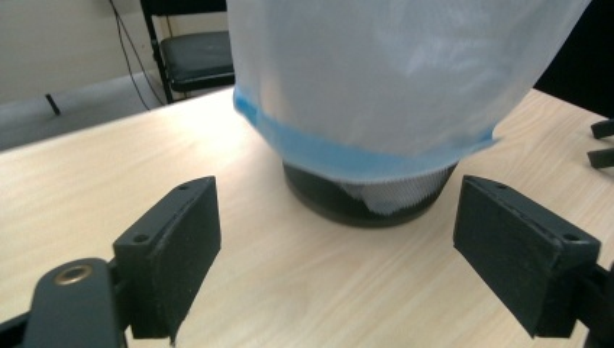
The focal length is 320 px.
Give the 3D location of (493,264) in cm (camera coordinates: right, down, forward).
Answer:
(4.9, 2.4, 8.3)

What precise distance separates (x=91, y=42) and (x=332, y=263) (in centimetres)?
151.6

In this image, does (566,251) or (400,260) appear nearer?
(566,251)

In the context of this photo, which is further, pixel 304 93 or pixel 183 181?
pixel 183 181

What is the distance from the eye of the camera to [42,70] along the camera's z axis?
1.270 metres

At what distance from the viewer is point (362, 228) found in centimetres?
31.7

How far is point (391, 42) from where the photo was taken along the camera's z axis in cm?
17.2

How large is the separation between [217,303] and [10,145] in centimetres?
166.4

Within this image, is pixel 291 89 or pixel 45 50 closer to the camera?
pixel 291 89

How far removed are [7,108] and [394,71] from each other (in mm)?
2091

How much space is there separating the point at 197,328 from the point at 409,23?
9.97 inches

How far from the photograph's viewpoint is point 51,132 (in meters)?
1.444

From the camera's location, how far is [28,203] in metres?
0.321

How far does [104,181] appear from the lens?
349mm

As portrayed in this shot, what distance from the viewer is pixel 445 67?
0.600ft

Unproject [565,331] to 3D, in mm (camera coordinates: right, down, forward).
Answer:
(57, 34, 69)

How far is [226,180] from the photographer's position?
358 millimetres

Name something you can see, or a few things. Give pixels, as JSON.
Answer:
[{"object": "blue band", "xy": [341, 155]}]
